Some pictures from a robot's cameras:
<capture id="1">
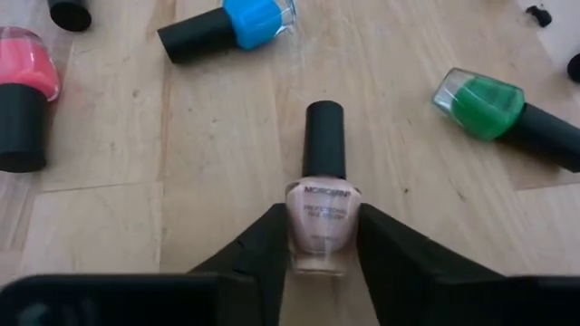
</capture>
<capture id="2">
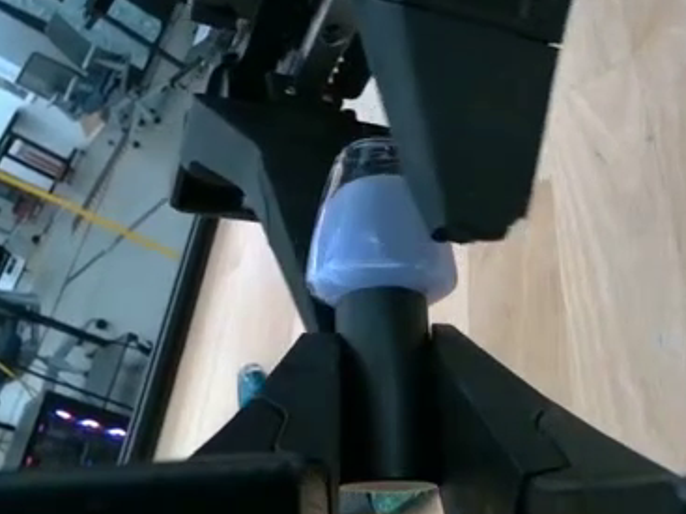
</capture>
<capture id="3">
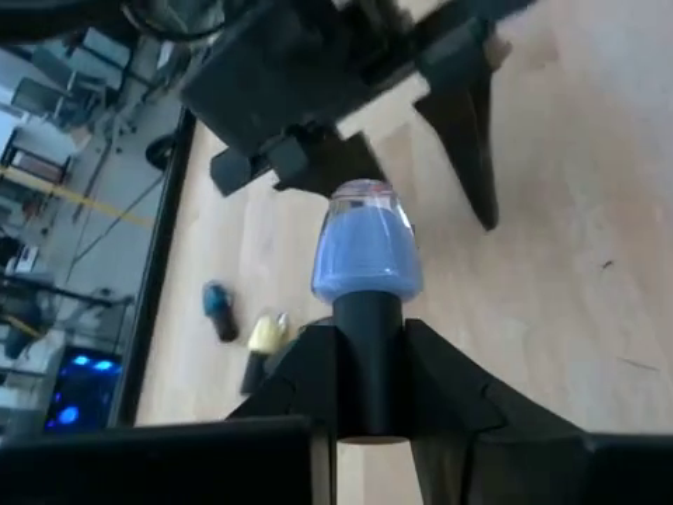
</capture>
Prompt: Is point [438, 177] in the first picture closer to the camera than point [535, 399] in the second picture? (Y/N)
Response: N

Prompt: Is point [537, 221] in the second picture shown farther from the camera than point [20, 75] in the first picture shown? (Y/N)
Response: Y

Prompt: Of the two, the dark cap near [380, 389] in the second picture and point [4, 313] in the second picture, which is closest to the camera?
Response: The dark cap near [380, 389] in the second picture

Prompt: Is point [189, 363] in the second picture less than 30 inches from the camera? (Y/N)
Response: Y

